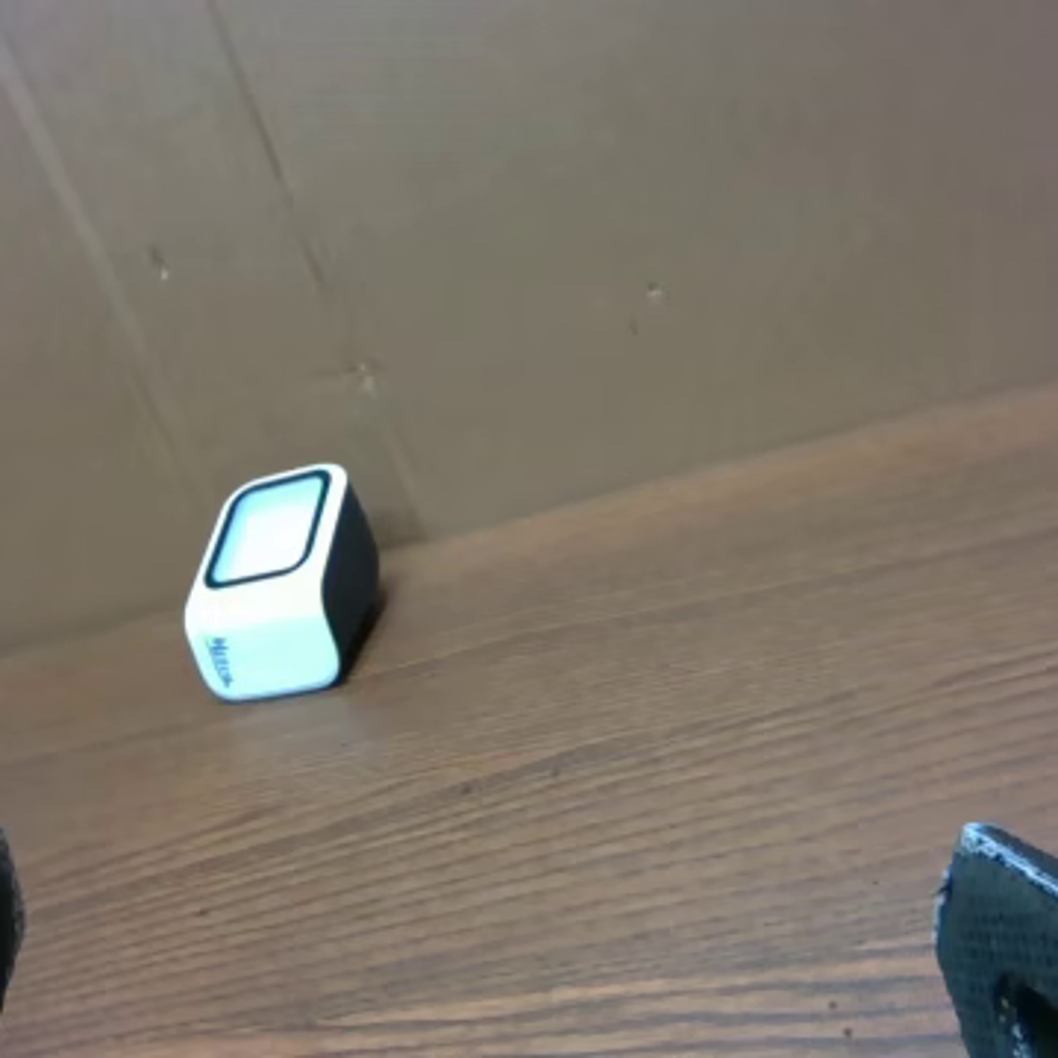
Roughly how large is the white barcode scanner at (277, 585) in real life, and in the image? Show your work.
Actual size ≈ 11.3 cm
Opposite edges: (190, 603), (377, 565)
Size in the image = sqrt((377 - 190)^2 + (603 - 565)^2) = 191 px
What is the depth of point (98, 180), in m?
0.597
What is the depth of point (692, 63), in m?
0.521
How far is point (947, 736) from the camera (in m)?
0.344
